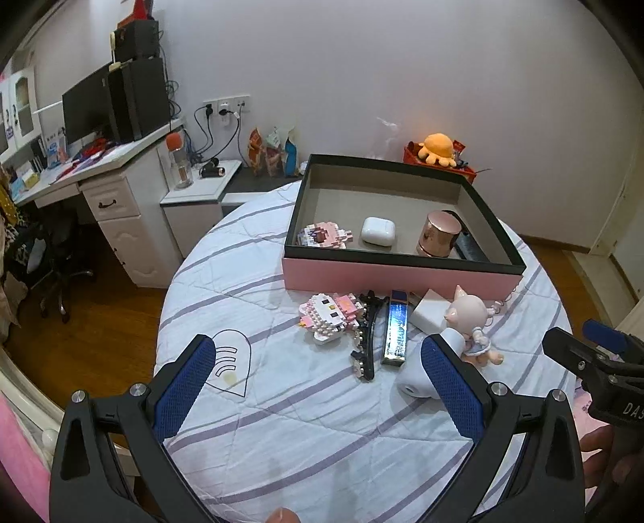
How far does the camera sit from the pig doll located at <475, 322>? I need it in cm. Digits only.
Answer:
18.4
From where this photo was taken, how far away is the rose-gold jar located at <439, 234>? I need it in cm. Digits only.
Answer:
26.5
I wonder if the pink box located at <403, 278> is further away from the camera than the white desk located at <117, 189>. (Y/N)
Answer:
N
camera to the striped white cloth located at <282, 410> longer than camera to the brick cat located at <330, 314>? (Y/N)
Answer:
N
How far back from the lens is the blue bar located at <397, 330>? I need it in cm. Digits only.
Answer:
21.9
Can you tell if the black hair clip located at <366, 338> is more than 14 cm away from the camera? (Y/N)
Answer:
Y
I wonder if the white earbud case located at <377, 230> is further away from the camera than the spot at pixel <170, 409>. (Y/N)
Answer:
Y
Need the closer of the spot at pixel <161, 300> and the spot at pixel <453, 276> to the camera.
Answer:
spot at pixel <453, 276>
